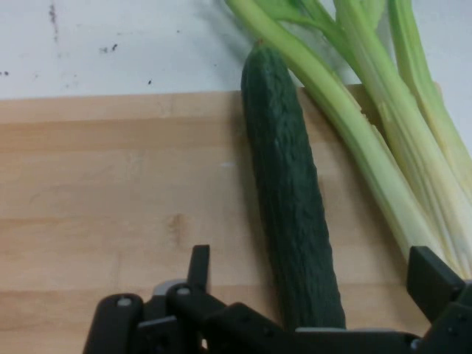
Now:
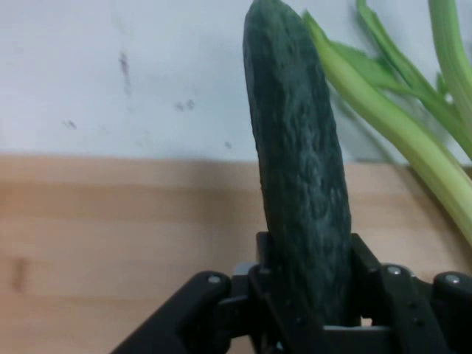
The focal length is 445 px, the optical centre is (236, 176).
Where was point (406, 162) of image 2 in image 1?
[302, 85]
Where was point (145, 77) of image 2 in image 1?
[71, 25]
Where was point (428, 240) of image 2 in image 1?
[319, 150]
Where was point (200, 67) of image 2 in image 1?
[122, 13]
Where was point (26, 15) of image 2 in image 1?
out of view
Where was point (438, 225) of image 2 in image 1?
[328, 137]
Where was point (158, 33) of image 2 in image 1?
out of view
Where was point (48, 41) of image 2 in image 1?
out of view
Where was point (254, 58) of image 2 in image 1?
moved
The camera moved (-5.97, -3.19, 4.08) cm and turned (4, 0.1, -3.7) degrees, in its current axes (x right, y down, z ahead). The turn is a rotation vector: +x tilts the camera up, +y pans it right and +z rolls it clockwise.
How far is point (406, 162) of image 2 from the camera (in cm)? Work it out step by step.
Match in image 1: (302, 85)
Lens distortion: small
Corrected for the turn = (302, 85) rotated by (-4, -0.1, 3.7) degrees = (305, 121)
Disparity in x = 305 - 406 = -101 px
Pixels from centre = 305 - 236 = 69 px
Depth = (focal length * move right - pixels from centre * move ahead) / disparity = (445 * (-5.97) - 69 * 4.08) / (-101) = (-2656.65 - 281.52) / (-101) = -2938.17 / (-101) = 29.1 cm
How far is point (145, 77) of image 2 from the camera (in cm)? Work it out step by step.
Match in image 1: (71, 25)
Lens distortion: small
Corrected for the turn = (71, 25) rotated by (-4, -0.1, 3.7) degrees = (83, 49)
Disparity in x = 83 - 145 = -62 px
Pixels from centre = 83 - 236 = -153 px
Depth = (focal length * move right - pixels from centre * move ahead) / disparity = (445 * (-5.97) - (-153) * 4.08) / (-62) = (-2656.65 - (-624.24)) / (-62) = -2032.41 / (-62) = 32.8 cm
